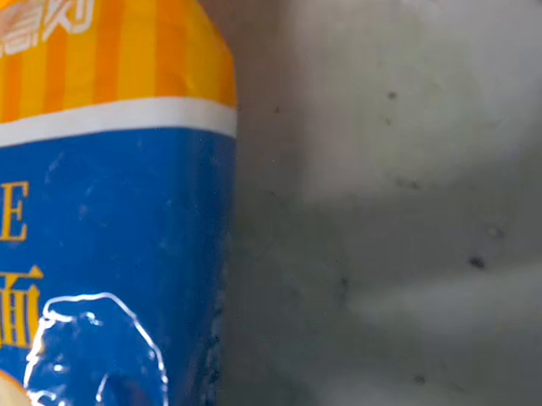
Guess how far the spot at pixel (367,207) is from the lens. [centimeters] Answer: 11.9 cm
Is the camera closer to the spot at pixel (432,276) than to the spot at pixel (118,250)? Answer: no
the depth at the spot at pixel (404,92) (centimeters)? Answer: 11.5 cm
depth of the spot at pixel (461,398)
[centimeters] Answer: 11.4 cm
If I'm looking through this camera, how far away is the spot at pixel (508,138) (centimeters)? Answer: 10.8 cm
